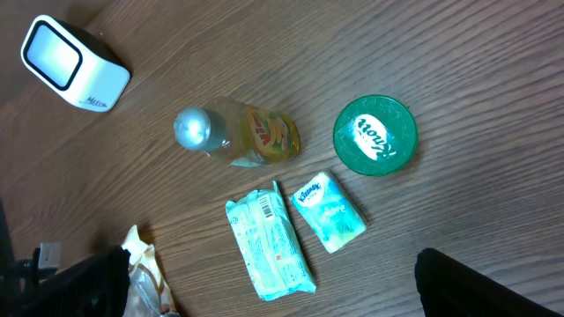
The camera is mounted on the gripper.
Camera distance of the white box scanner (millimetres)? Roughly is fine. Tell me briefly.
=> The depth is 403 mm.
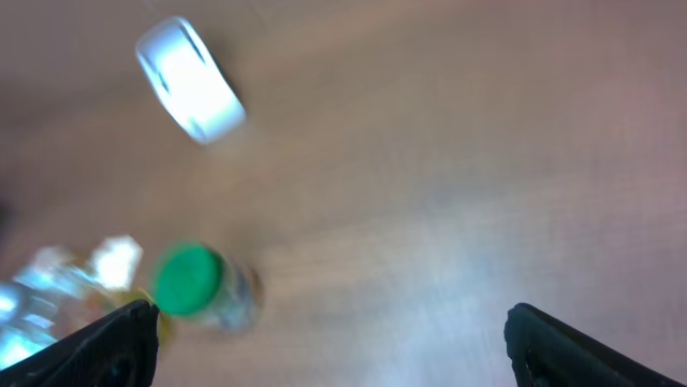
Camera distance of the jar located at (204, 285) (millimetres)? Roughly is fine. Tell me briefly.
=> The depth is 309 mm.
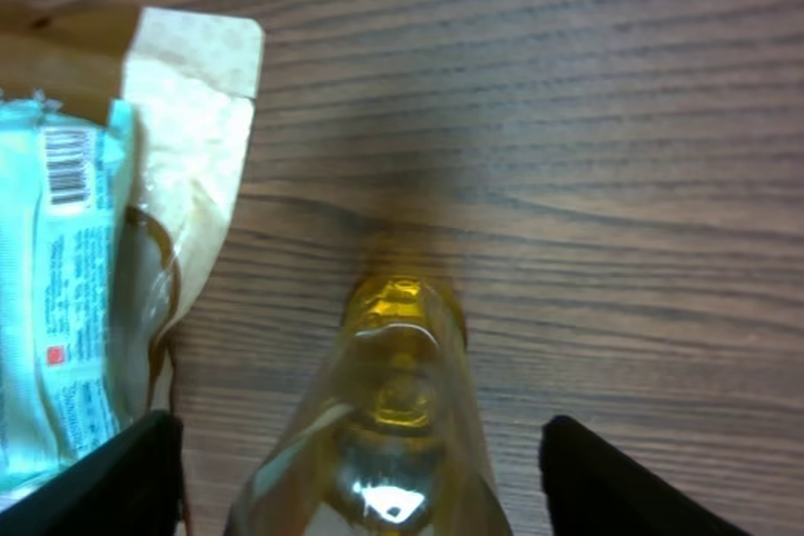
Camera distance of the printed barcode (millimetres)? Roughly is fine. Tell me briefly.
=> The depth is 159 mm.
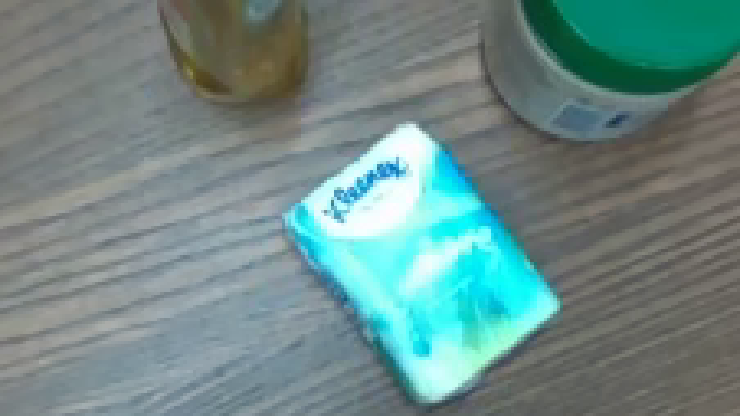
Camera distance of the teal tissue pack located at (397, 234) (millimetres)? Roughly is fine. Tell me briefly.
=> The depth is 322 mm.
